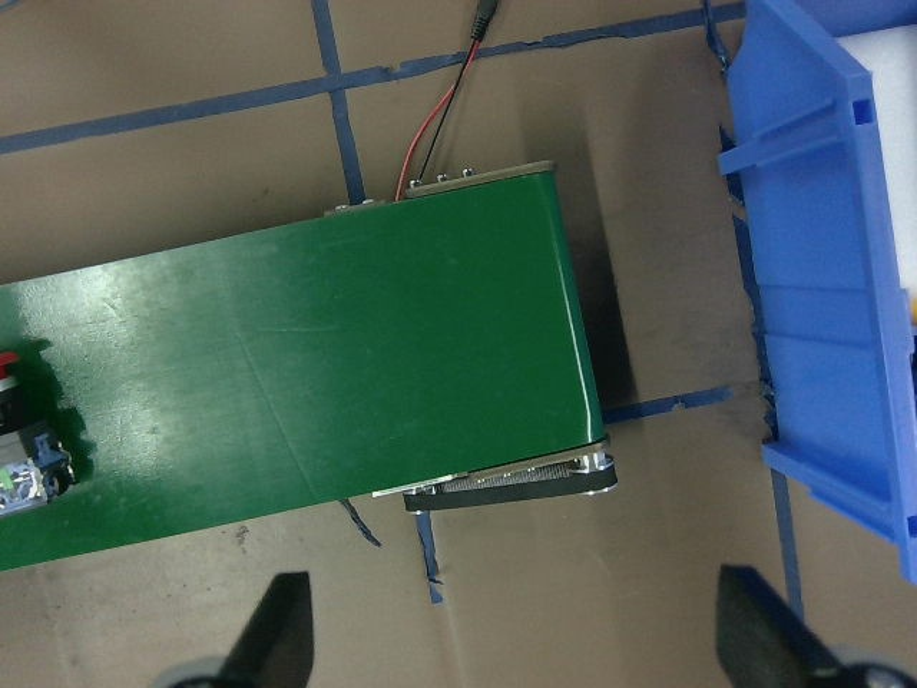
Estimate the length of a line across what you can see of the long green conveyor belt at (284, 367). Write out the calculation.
True size ≈ 28.7 cm
Edge pixels: (49, 418), (576, 305)
Apparent size = √((576 − 49)² + (418 − 305)²) = 539 px
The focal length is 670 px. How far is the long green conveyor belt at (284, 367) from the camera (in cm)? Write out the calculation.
Distance = focal length × true size ÷ apparent size = 670 × 28.7 ÷ 539 = 35.7 cm
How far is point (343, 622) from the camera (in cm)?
44.4
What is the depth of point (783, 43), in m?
0.33
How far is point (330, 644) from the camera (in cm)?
44.5
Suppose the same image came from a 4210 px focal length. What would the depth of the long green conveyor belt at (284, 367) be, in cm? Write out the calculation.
Distance = focal length × true size ÷ apparent size = 4210 × 28.7 ÷ 539 = 224.2 cm
